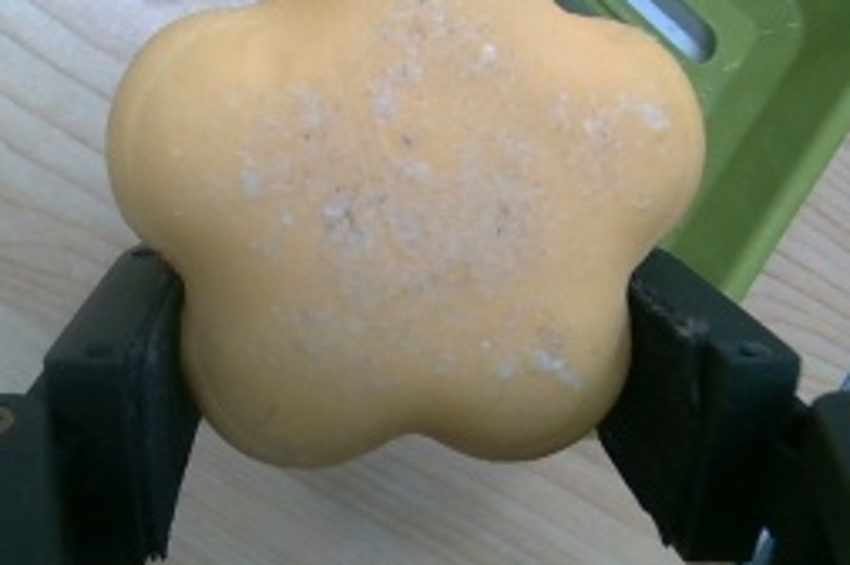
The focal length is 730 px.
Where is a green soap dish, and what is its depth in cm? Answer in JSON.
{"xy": [797, 79], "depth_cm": 17.0}
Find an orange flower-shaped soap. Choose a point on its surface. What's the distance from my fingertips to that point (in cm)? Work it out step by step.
Where the fingertips would meet: at (406, 307), depth ≈ 11.2 cm
Orange flower-shaped soap: at (401, 179), depth ≈ 7.0 cm
Ahead = object depth − fingertip depth = 7.0 − 11.2 = -4.2 cm
Right of the fingertips ≈ -0.4 cm
Down from the fingertips ≈ -1.5 cm
Straight-line distance = √(ahead² + right² + down²) = √((-4.2)² + (-0.4)² + (-1.5)²) = 4.5 cm
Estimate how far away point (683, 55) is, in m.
0.178
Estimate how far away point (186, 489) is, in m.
0.169
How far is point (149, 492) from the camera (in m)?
0.070
